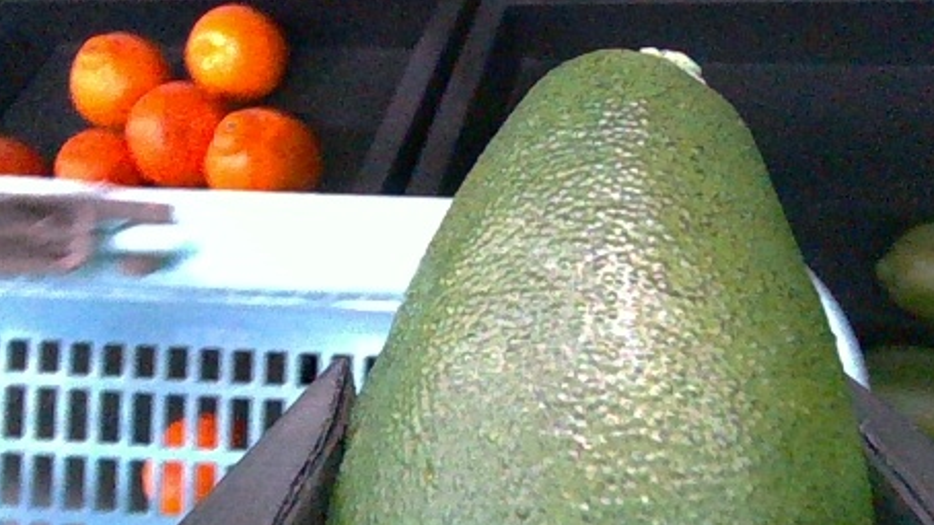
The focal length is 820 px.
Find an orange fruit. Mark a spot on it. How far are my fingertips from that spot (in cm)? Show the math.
Where the fingertips would meet: pixel (555, 381), depth ≈ 10.0 cm
Orange fruit: pixel (116, 68), depth ≈ 78.8 cm
Forward = object depth - fingertip depth = 78.8 - 10.0 = 68.8 cm
Right of the fingertips ≈ -37.0 cm
Down from the fingertips ≈ -14.6 cm
Distance = sqrt(forward^2 + right^2 + down^2) = sqrt(68.8^2 + (-37.0)^2 + (-14.6)^2) = 79.5 cm
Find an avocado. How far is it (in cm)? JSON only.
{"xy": [605, 476], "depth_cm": 6.4}
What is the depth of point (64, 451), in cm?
33.7
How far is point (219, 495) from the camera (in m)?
0.07
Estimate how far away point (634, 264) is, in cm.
7.3
